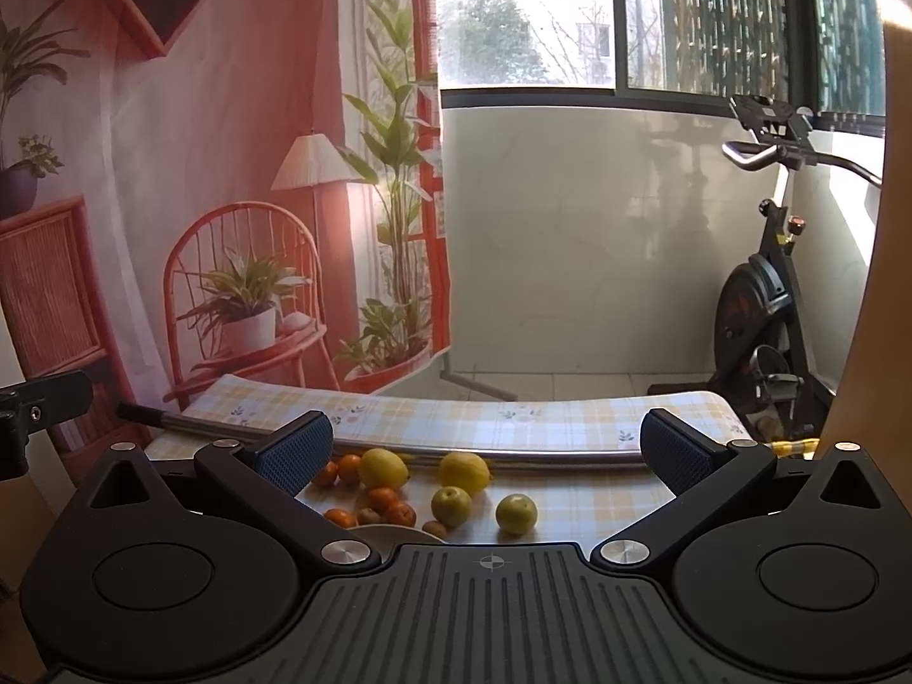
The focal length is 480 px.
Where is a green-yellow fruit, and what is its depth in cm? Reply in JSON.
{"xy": [463, 470], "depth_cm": 53.9}
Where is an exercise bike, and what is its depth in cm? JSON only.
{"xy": [767, 378], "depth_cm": 84.3}
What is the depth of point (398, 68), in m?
1.179
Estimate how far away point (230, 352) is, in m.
0.934
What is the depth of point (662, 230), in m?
1.573
